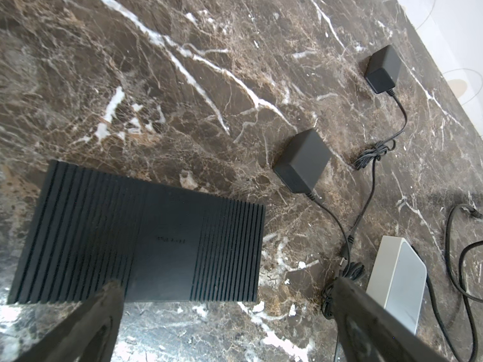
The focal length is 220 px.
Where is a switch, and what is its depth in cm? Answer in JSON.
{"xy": [139, 237], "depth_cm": 13.0}
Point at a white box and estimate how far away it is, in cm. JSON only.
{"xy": [398, 284], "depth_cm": 24.5}
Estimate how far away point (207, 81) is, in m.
0.189
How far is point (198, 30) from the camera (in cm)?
19.1
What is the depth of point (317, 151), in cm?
20.4
